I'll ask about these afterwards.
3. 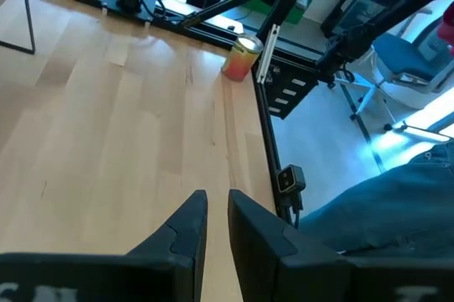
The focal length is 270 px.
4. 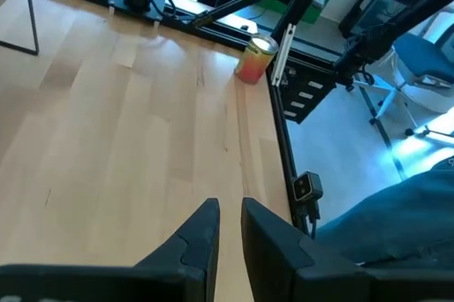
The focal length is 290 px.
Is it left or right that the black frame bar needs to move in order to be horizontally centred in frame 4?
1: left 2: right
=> 2
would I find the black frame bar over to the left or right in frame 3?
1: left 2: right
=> 1
